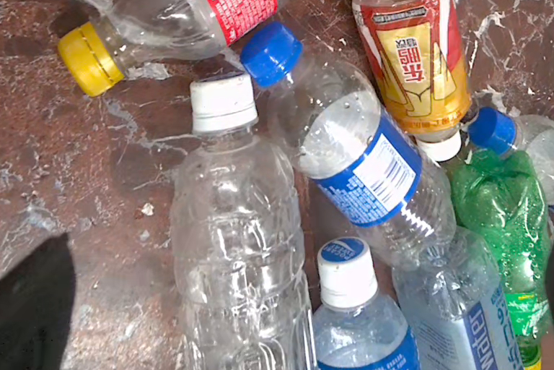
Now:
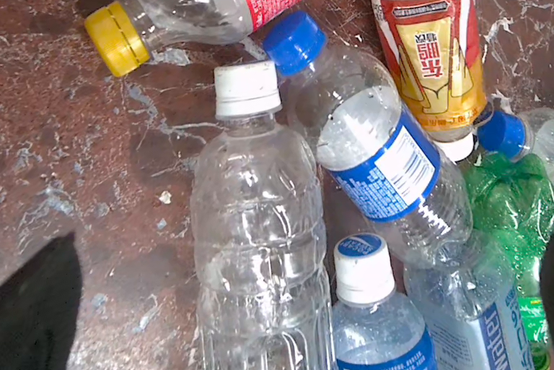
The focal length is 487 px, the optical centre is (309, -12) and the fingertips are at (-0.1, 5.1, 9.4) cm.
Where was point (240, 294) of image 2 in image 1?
[217, 307]
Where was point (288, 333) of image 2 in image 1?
[265, 344]
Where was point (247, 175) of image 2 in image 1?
[226, 188]
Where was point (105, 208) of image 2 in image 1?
[87, 223]
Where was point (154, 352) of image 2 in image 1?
[140, 359]
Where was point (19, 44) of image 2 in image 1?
out of view
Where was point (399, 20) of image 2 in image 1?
[378, 26]
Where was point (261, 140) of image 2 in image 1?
[238, 154]
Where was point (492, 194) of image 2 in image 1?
[480, 191]
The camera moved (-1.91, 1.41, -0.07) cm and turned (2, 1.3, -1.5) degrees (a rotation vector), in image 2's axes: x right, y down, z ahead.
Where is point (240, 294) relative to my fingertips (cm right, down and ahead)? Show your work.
Same point in image 1: (217, 307)
Lens distortion: small
With the camera's turn undone = (217, 307) rotated by (-2, -1.3, 1.5) degrees = (194, 331)
Parallax in x = 194 - 240 = -46 px
Pixels from centre = 194 - 309 = -115 px
Depth = (focal length · move right - pixels from centre · move ahead) / parallax = (487 · (-1.91) - (-115) · (-0.07)) / (-46) = (-930.17 - 8.05) / (-46) = -938.22 / (-46) = 20.4 cm
Right of the camera ≈ -2.9 cm
Down from the camera ≈ 12.0 cm
From the fingertips = (right, down, depth) - fingertips = (-2.9, 12.0, 20.4) - (-0.1, 5.1, 9.4) = (-2.8, 6.9, 11.0) cm
Between the fingers? no
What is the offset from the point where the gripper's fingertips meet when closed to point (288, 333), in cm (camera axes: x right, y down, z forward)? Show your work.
Same point in image 1: (265, 344)
Lens distortion: small
With the camera's turn undone = (265, 344) rotated by (-2, -1.3, 1.5) degrees = (243, 370)
Parallax in x = 243 - 288 = -45 px
Pixels from centre = 243 - 309 = -66 px
Depth = (focal length · move right - pixels from centre · move ahead) / parallax = (487 · (-1.91) - (-66) · (-0.07)) / (-45) = (-930.17 - 4.62) / (-45) = -934.79 / (-45) = 20.8 cm
Right of the camera ≈ -0.9 cm
Down from the camera ≈ 13.8 cm
From the fingertips = (right, down, depth) - fingertips = (-0.9, 13.8, 20.8) - (-0.1, 5.1, 9.4) = (-0.8, 8.7, 11.4) cm
Between the fingers? no
